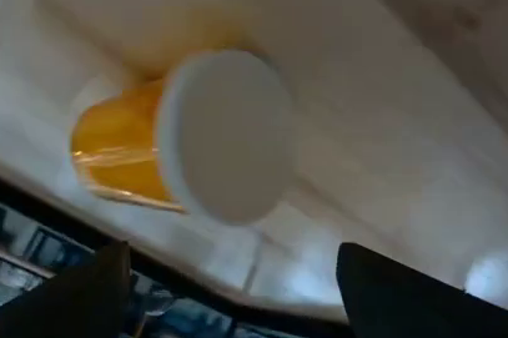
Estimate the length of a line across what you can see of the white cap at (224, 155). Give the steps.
Real size ≈ 4.5 cm
Endpoints: (224, 51), (224, 221)
Size in pixels = 221 - 51 = 170 px
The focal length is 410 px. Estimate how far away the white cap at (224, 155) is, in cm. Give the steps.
Distance = focal length * real size / size in pixels = 410 * 4.5 / 170 = 10.9 cm
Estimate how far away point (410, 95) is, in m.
0.10
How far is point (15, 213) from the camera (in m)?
0.40
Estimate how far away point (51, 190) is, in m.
0.33
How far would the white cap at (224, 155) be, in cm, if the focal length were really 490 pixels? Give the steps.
Distance = focal length * real size / size in pixels = 490 * 4.5 / 170 = 13.0 cm
